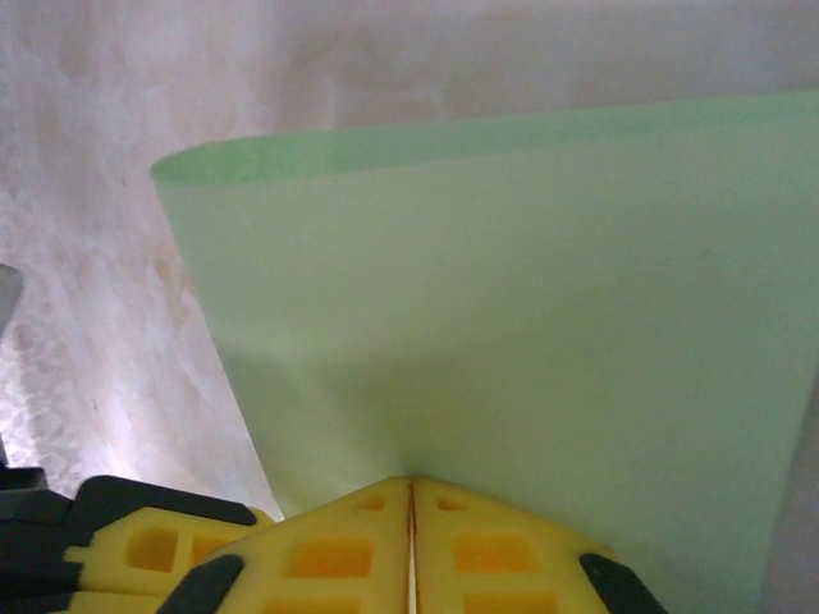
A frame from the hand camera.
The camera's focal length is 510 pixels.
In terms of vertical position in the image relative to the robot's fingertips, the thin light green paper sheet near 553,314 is further up.
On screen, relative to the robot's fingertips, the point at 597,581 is lower.
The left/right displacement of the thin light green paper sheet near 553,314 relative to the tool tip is 1.8 cm right.
